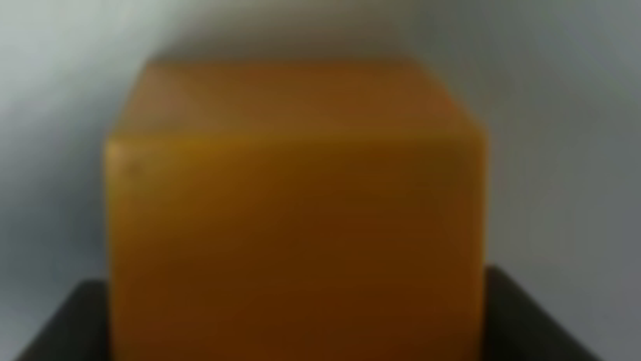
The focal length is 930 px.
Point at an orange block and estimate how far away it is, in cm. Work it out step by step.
Location: (296, 213)
Opposite edges: (111, 259), (483, 259)
Span in pixels = 483 - 111 = 372 px
Real span ≈ 4.0 cm
Distance = focal length · real span / span in pixels = 930 · 4.0 / 372 = 10.0 cm
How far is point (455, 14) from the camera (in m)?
0.127
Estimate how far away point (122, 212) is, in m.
0.098
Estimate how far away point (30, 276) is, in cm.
13.4
